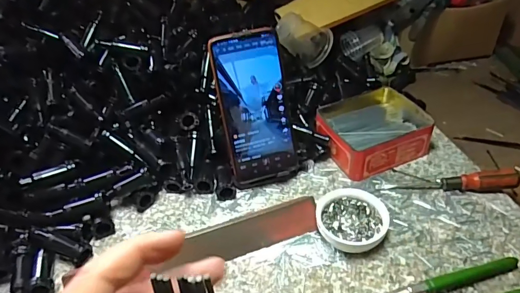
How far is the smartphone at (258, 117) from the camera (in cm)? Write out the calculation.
Edges: (240, 31), (269, 181)
Physical size across the line of sight ≈ 17.2 cm
Size in pixels = √((269 - 240)² + (181 - 31)²) = 153 px
Focal length ≈ 400 px
Depth = focal length × physical size / size in pixels = 400 × 17.2 / 153 = 45.0 cm
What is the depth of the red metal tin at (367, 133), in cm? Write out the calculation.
Edges: (331, 157), (432, 118)
Physical size across the line of sight ≈ 14.1 cm
Size in pixels = √((432 - 331)² + (157 - 118)²) = 108 px
Depth = focal length × physical size / size in pixels = 400 × 14.1 / 108 = 52.2 cm
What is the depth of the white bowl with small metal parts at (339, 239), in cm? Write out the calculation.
Edges: (315, 219), (389, 219)
Physical size across the line of sight ≈ 7.8 cm
Size in pixels = 389 - 315 = 74 px
Depth = focal length × physical size / size in pixels = 400 × 7.8 / 74 = 42.2 cm
